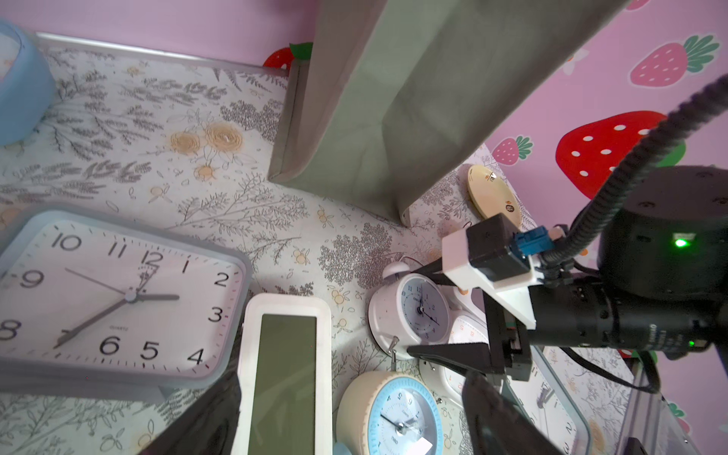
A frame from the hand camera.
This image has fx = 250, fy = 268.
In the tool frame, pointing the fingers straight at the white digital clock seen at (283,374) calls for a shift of 0.054 m left and 0.083 m down.
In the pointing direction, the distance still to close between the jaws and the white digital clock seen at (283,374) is 0.062 m.
